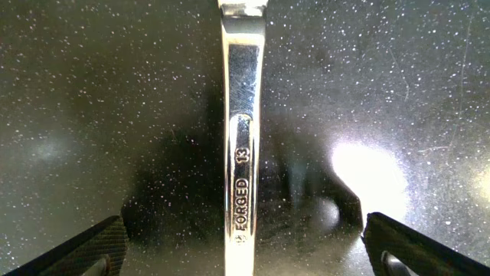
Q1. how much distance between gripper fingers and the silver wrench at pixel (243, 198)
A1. 1.4 centimeters

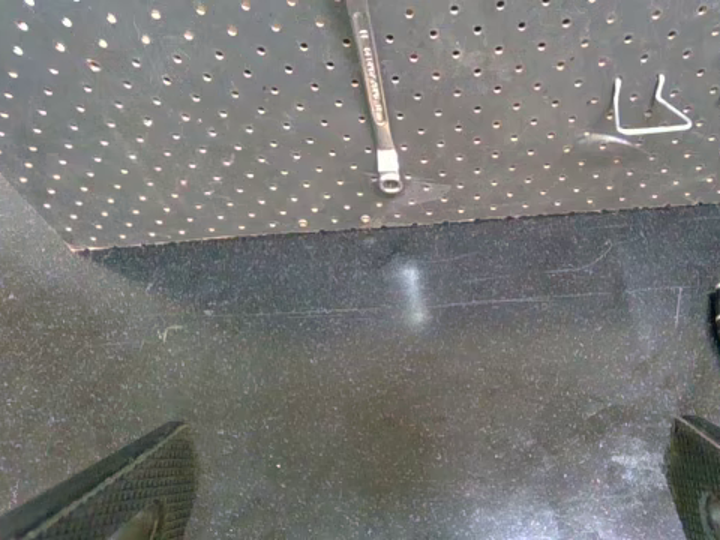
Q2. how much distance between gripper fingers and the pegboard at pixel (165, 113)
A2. 31.8 centimeters

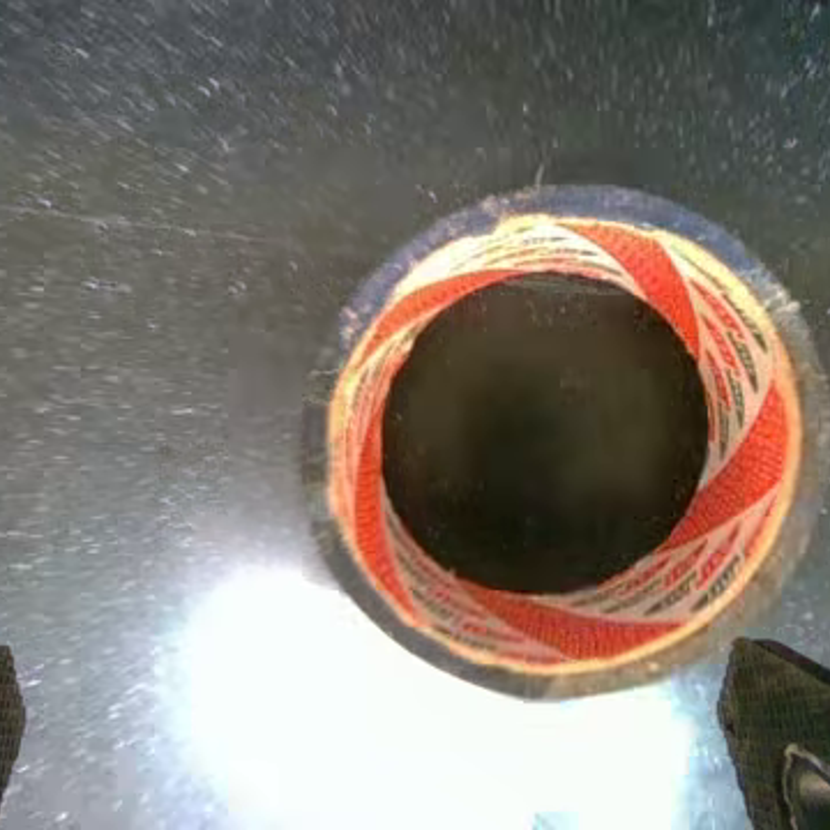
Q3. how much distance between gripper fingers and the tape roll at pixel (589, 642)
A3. 5.9 centimeters

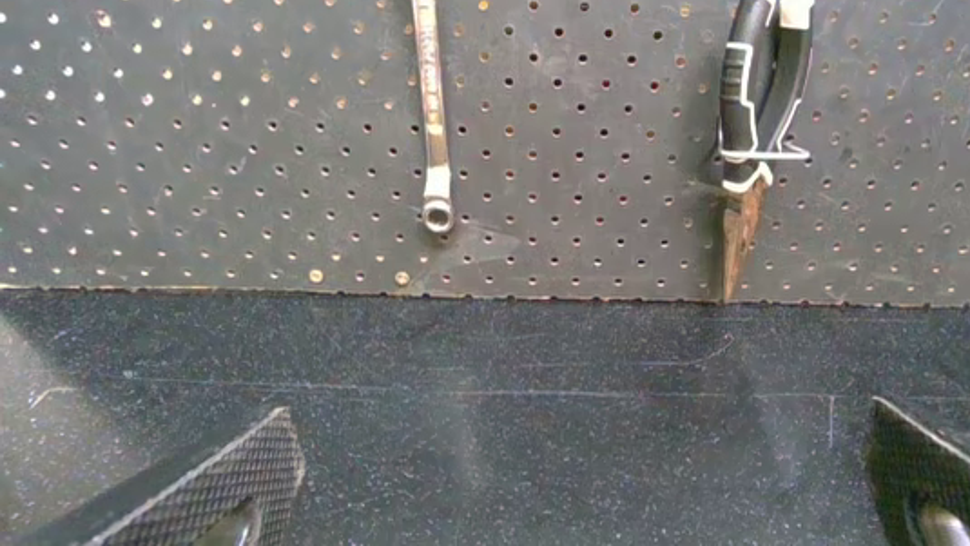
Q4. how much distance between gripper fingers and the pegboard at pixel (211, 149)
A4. 31.5 centimeters

